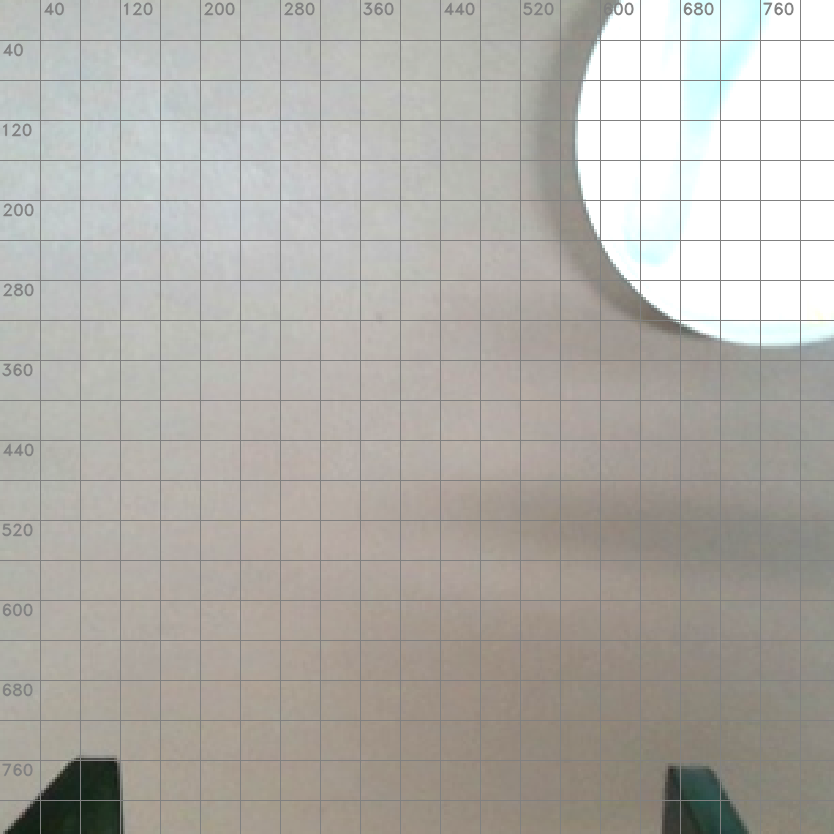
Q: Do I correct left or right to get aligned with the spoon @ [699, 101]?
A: right
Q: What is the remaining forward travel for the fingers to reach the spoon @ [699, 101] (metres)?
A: approximately 0.309 metres
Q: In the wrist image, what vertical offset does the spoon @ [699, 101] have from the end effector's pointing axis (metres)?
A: up by 0.218 metres
